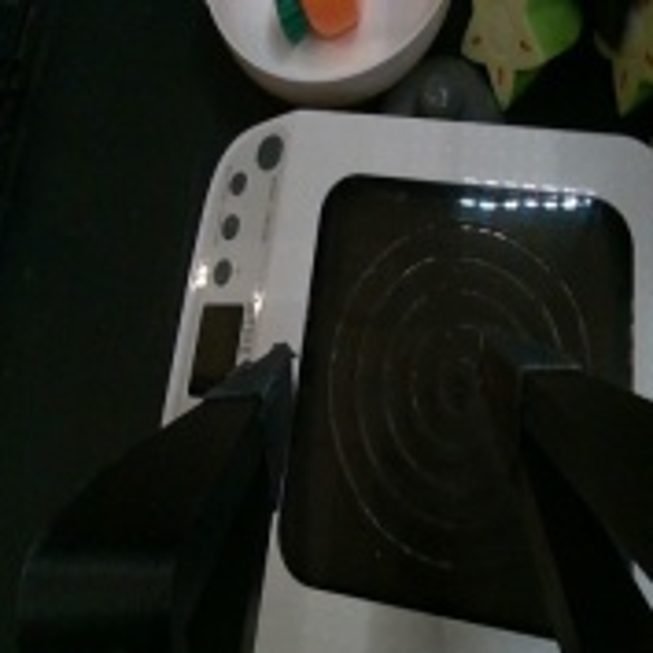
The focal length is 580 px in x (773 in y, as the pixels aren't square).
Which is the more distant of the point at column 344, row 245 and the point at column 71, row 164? The point at column 71, row 164
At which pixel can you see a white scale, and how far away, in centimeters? column 444, row 285, 20.6 cm
